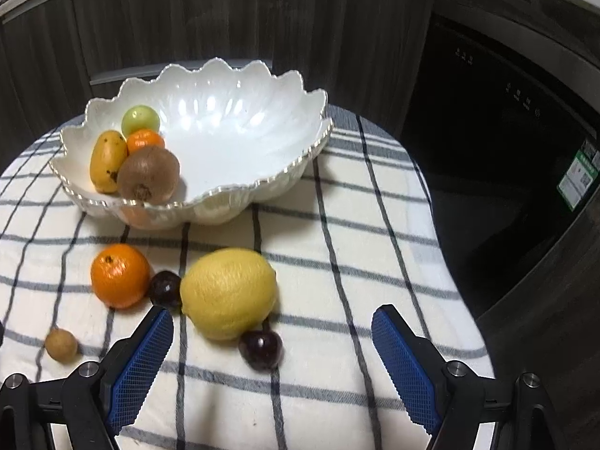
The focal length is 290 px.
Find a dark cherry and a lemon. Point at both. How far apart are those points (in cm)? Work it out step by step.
Dark cherry: pixel (261, 348), depth: about 16.1 cm
Lemon: pixel (229, 290), depth: about 15.9 cm
Offset across the image: about 4.0 cm
Depth offset = 16.1 - 15.9 = 0.2 cm
Straight-line distance = sqrt(offset across the image^2 + depth offset^2) = sqrt(4.0^2 + 0.2^2) = 4.0 cm
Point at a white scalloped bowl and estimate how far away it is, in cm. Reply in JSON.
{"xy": [244, 131], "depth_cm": 34.3}
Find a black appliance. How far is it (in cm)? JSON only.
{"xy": [514, 129], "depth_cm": 32.6}
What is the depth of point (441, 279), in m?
0.22
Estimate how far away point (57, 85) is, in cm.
71.4
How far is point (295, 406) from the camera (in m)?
0.16
